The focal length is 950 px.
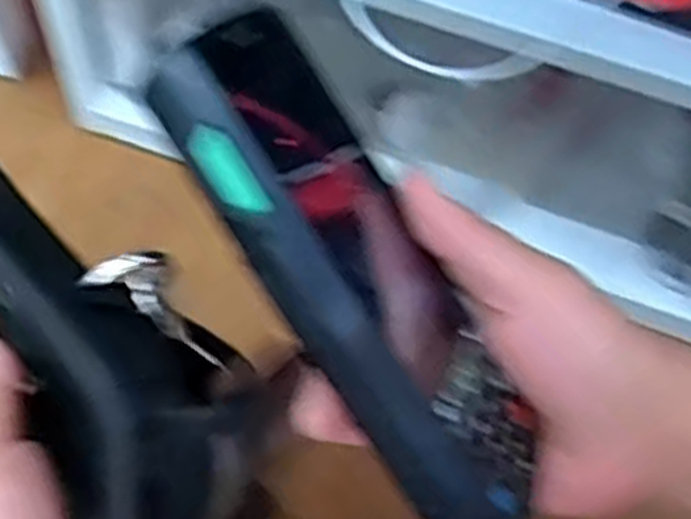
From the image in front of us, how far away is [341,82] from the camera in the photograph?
0.760 m

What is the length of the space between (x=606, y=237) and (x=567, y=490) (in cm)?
46.1

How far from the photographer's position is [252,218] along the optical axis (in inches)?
9.20

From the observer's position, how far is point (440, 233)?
0.949 feet

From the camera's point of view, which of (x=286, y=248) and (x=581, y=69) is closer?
(x=286, y=248)

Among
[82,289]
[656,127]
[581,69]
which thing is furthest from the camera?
[656,127]

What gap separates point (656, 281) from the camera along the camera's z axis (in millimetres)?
739

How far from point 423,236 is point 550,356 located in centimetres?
5.1

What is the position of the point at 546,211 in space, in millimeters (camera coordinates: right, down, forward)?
(152, -37, 743)

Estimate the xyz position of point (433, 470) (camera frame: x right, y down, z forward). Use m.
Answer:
(0.022, 0.054, 0.247)

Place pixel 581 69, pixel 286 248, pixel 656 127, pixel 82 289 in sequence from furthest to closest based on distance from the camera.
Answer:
1. pixel 656 127
2. pixel 581 69
3. pixel 82 289
4. pixel 286 248

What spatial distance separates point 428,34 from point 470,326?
27.6cm

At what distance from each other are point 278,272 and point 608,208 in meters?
0.548

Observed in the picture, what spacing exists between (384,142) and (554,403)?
479mm

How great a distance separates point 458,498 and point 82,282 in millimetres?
121

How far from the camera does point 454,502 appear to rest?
248 millimetres

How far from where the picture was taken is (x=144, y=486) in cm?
27.0

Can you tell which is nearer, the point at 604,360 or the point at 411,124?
the point at 604,360

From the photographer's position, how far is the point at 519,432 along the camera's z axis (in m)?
0.285

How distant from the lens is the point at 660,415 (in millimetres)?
296

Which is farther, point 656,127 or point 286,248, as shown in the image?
point 656,127

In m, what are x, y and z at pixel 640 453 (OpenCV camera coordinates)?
(0.088, 0.059, 0.300)

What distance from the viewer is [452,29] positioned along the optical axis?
20.66 inches
